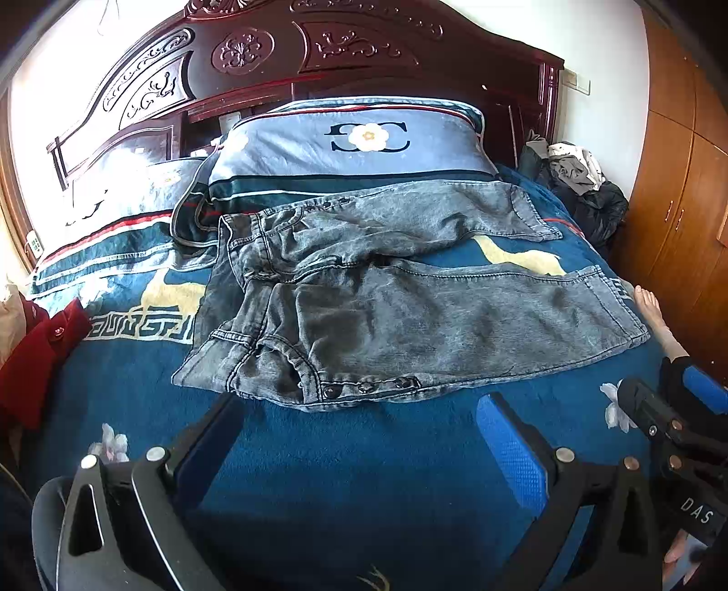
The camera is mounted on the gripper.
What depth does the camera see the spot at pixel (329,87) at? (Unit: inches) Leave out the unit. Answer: 23.4
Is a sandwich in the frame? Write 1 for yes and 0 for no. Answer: 0
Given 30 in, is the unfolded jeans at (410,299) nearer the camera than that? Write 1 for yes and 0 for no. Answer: 1
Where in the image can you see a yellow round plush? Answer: yellow round plush not visible
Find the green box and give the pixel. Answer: not found
